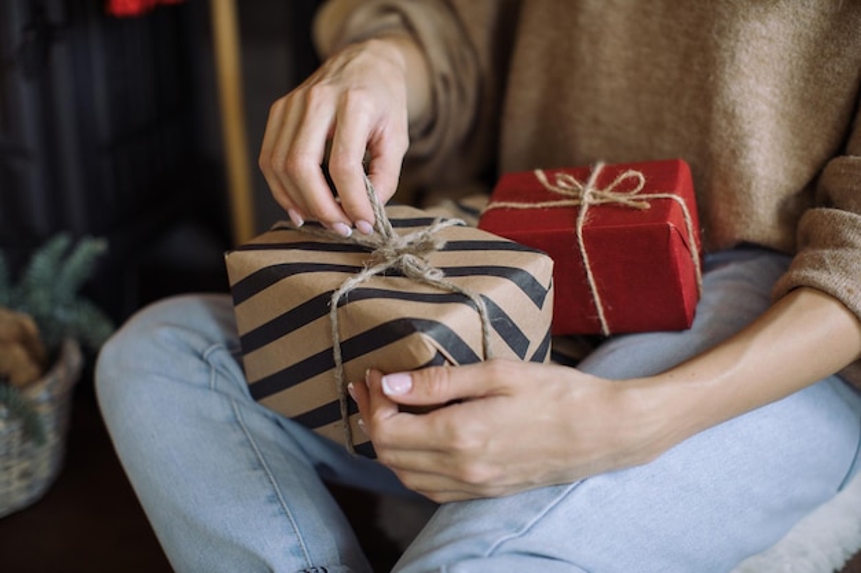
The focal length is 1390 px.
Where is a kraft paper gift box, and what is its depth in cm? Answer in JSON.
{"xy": [377, 313], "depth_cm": 78.4}
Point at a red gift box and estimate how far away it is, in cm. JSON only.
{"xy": [608, 242], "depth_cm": 85.3}
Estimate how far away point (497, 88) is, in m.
1.17
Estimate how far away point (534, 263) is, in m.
0.82
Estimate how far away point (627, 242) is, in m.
0.85
